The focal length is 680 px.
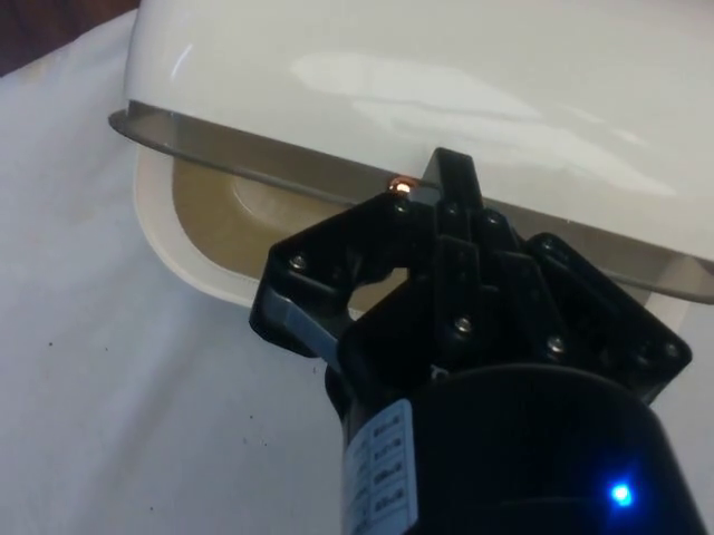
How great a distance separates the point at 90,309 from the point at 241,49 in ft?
1.291

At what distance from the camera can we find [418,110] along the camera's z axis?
0.878 feet

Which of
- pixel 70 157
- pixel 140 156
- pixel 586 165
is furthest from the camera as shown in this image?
pixel 70 157

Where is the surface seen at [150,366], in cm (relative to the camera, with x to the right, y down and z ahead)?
(-18.5, 7.7, 60.3)

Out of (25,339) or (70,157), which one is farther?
(25,339)

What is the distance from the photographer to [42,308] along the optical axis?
0.599m

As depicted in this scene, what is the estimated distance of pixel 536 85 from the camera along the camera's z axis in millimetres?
261

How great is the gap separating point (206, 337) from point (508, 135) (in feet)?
1.279

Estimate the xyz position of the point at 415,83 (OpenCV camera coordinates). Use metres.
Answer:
(0.022, -0.077, 0.265)

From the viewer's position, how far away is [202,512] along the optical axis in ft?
2.087

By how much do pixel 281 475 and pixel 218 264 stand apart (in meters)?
0.268

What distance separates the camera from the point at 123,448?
62.6 centimetres

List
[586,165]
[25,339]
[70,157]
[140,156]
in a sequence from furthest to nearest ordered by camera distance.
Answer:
1. [25,339]
2. [70,157]
3. [140,156]
4. [586,165]

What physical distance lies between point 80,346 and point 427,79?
457 mm

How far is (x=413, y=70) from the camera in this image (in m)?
0.264

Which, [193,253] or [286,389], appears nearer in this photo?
[193,253]

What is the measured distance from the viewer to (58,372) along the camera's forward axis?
2.013ft

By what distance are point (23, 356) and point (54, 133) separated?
0.203 metres

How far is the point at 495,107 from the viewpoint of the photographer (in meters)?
0.265

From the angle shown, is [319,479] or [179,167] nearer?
[179,167]

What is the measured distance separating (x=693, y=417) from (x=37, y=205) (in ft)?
1.877

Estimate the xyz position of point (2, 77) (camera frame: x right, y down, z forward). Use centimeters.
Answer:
(-29.2, -16.6, 56.1)

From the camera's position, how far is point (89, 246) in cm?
58.0
